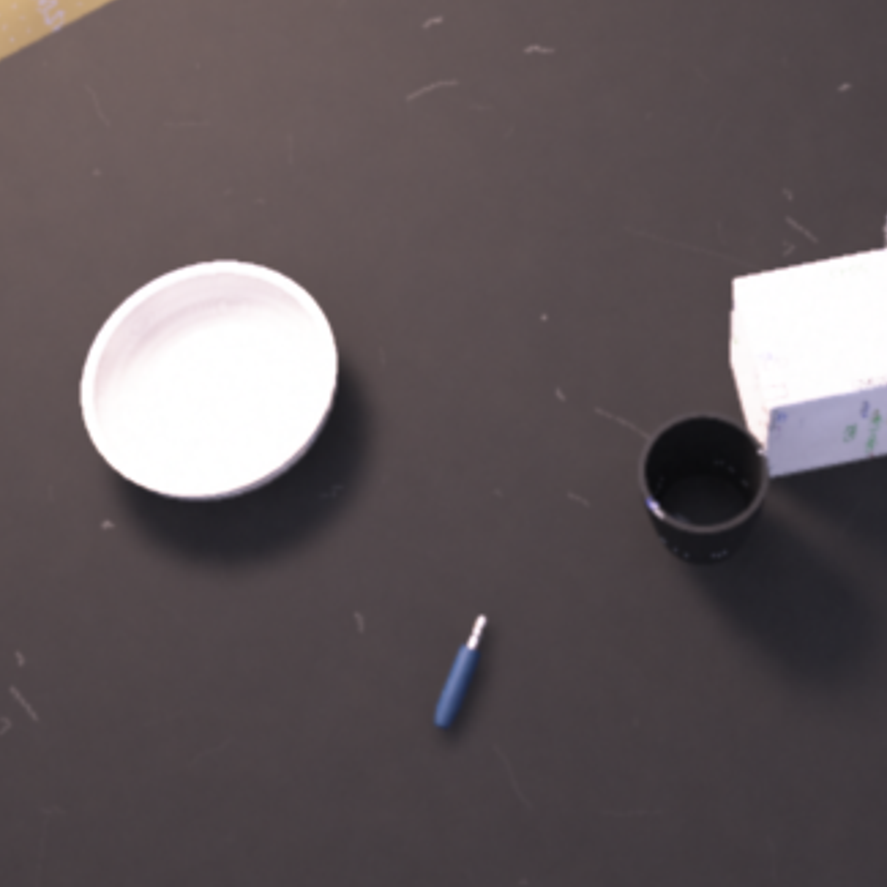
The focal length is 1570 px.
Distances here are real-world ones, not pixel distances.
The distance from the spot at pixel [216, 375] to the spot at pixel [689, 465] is 212 mm.
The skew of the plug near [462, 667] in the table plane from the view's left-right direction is 68 degrees.
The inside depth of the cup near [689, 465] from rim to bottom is 48 mm.
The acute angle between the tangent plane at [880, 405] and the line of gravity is 0 degrees.
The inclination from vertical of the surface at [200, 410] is 90 degrees.
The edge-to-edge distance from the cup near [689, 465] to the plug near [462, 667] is 77 mm.
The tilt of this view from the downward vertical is 25 degrees.
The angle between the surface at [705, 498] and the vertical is 90 degrees.
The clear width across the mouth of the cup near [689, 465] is 45 mm.
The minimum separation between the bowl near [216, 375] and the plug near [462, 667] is 101 mm.
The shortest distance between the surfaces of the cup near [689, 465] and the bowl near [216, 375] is 137 mm.
